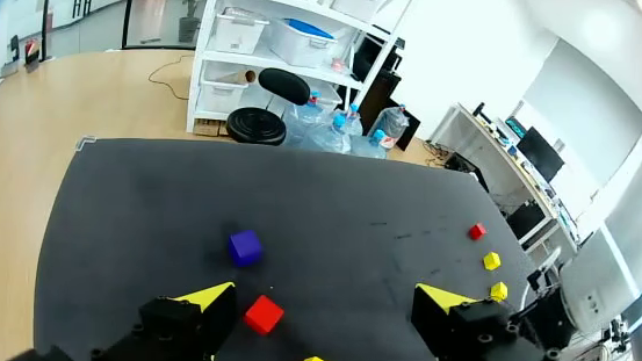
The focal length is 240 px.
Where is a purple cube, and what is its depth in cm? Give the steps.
Location: (246, 250)
Opposite edges: (239, 232), (250, 264)
Size in the image = √((250 − 239)² + (264 − 232)²) = 34 px
Actual size ≈ 3.9 cm
Distance = focal length × actual size / size in the image = 240 × 3.9 / 34 = 27.5 cm
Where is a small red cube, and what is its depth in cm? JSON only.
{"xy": [261, 317], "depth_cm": 21.9}
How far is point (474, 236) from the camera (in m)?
0.531
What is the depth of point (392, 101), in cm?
203.4
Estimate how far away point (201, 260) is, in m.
0.256
